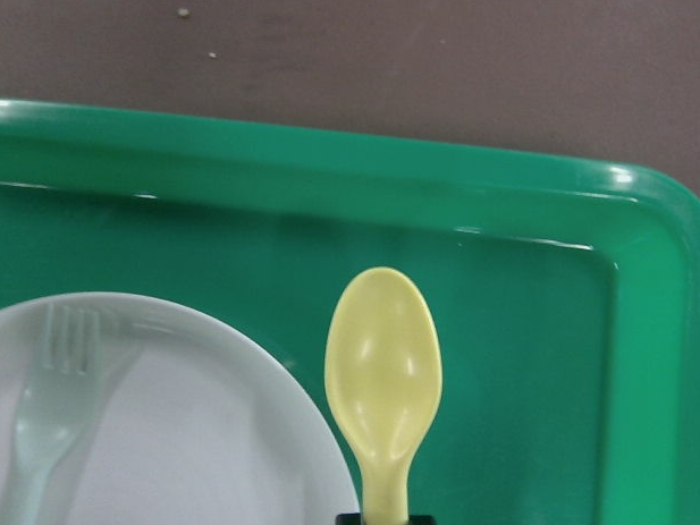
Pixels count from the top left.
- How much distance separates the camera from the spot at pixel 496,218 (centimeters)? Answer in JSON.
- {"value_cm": 19.7}
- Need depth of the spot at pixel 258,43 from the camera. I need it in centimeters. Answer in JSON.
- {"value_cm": 22.2}
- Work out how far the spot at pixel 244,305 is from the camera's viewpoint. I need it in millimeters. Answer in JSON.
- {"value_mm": 205}
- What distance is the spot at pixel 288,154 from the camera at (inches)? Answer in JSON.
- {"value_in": 7.1}
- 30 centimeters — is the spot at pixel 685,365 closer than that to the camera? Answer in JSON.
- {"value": true}
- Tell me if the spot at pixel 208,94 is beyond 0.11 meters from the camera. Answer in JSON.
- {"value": true}
